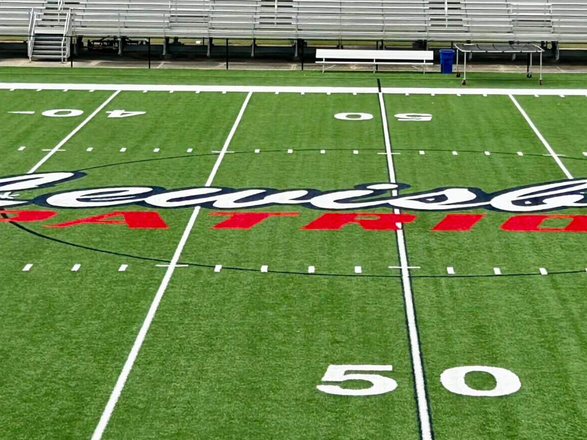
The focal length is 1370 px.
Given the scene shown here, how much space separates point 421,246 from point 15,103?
654 inches

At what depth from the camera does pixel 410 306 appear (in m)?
18.1

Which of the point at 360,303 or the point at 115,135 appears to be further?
the point at 115,135

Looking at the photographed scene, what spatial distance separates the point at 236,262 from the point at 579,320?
5366 millimetres

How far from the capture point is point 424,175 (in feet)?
85.9

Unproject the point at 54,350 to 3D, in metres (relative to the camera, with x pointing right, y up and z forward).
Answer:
(-2.81, -1.54, 16.51)

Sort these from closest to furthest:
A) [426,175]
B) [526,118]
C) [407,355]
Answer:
1. [407,355]
2. [426,175]
3. [526,118]

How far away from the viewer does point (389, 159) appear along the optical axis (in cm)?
2752

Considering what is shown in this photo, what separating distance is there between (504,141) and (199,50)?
19.6m

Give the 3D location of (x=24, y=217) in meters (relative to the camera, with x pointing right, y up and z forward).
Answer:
(-4.42, 0.05, 23.01)

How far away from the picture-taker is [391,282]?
1927cm

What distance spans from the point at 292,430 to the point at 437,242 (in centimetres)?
786

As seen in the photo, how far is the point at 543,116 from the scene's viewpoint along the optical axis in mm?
32912

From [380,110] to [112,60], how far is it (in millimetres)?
13952

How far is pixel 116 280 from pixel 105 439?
222 inches

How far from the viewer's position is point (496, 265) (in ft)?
65.7

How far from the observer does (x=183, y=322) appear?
57.5 feet

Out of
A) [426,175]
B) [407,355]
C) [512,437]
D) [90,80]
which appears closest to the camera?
[512,437]

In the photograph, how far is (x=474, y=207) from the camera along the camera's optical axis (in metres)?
23.6

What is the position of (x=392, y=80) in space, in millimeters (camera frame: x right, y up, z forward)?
(2867, 4069, 39665)

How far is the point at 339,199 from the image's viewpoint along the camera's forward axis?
79.3 ft

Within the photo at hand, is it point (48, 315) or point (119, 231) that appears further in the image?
point (119, 231)

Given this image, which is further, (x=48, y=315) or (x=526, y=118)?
(x=526, y=118)
